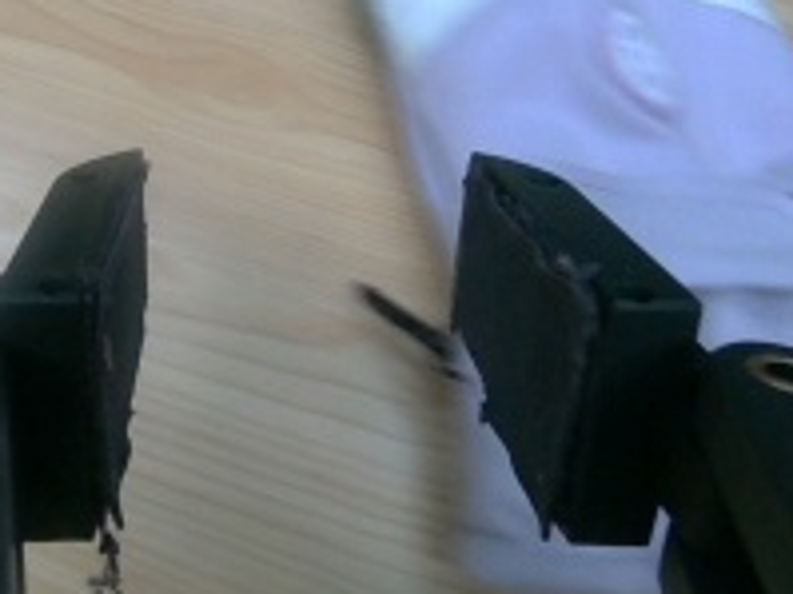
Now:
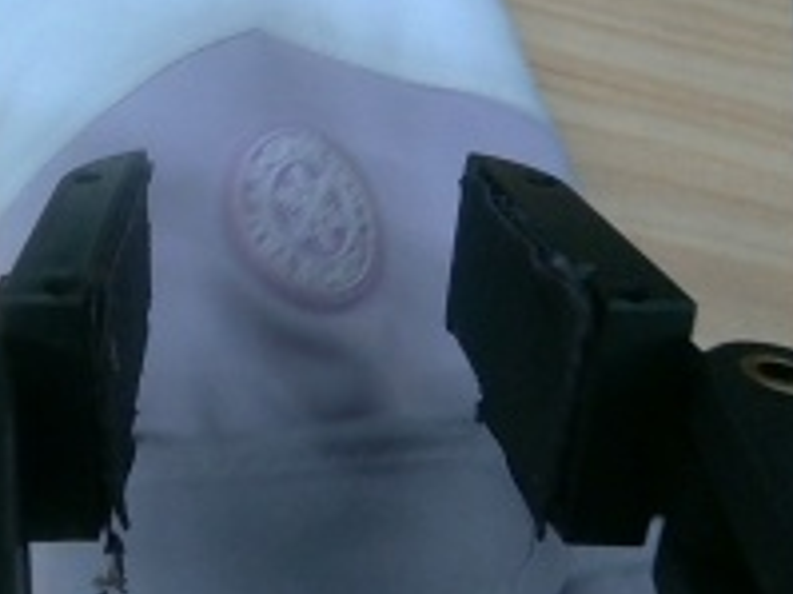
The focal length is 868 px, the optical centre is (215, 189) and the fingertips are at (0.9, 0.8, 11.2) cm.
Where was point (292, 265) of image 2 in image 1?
[639, 84]
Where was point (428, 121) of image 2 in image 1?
[707, 26]
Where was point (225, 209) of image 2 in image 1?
[592, 45]
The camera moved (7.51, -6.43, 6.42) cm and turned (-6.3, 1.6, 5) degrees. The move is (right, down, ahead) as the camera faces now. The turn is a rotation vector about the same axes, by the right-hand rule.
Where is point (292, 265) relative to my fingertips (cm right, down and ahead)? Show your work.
Same point in image 1: (639, 84)
Lens distortion: small
Corrected for the turn = (639, 84) rotated by (6.3, -1.6, -5) degrees = (603, -49)
Disparity in y = -49 - 265 = -314 px
Pixels from centre = -49 - 189 = -238 px
Depth = (focal length * move down - pixels from centre * move ahead) / disparity = (868 * (-6.43) - (-238) * 6.42) / (-314) = (-5581.24 - (-1527.96)) / (-314) = -4053.28 / (-314) = 12.9 cm
Right of the camera = (x - centre x) * depth / focal length = (292 - 215) * 12.9 / 868 = 1.1 cm
Down from the camera = (y - centre y) * depth / focal length = (265 - 189) * 12.9 / 868 = 1.1 cm
From the fingertips = (right, down, depth) - fingertips = (1.1, 1.1, 12.9) - (0.9, 0.8, 11.2) = (0.2, 0.3, 1.7) cm
Between the fingers? no
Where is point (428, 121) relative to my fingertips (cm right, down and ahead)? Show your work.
Same point in image 1: (707, 26)
Lens distortion: small
Corrected for the turn = (707, 26) rotated by (6.3, -1.6, -5) degrees = (669, -114)
Disparity in x = 669 - 428 = 241 px
Pixels from centre = 669 - 215 = 454 px
Depth = (focal length * move right - pixels from centre * move ahead) / disparity = (868 * 7.51 - 454 * 6.42) / 241 = (6518.68 - 2914.68) / 241 = 3604 / 241 = 15.0 cm
Right of the camera = (x - centre x) * depth / focal length = (428 - 215) * 15.0 / 868 = 3.7 cm
Down from the camera = (y - centre y) * depth / focal length = (121 - 189) * 15.0 / 868 = -1.2 cm
From the fingertips = (right, down, depth) - fingertips = (3.7, -1.2, 15.0) - (0.9, 0.8, 11.2) = (2.8, -2.0, 3.8) cm
Between the fingers? no
